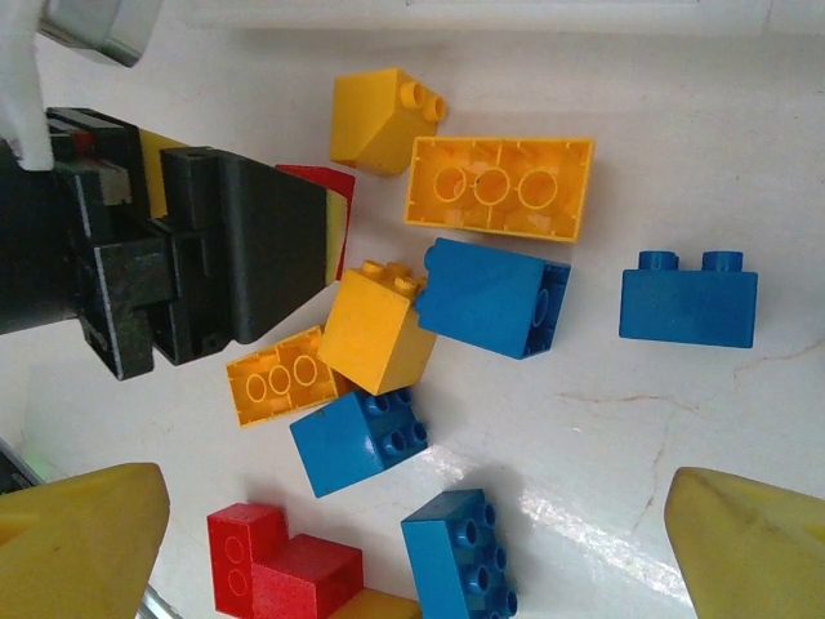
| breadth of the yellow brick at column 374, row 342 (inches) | 1.6 |
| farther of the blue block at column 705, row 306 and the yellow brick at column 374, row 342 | yellow brick |
